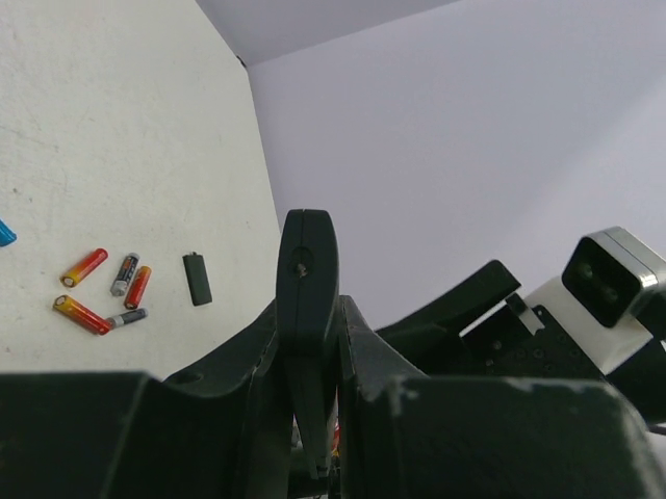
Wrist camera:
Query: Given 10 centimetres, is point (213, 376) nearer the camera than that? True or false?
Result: True.
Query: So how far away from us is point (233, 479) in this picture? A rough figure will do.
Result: 6 centimetres.
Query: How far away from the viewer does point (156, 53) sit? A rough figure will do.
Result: 49 centimetres.
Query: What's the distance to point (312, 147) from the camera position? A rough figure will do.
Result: 89 centimetres.
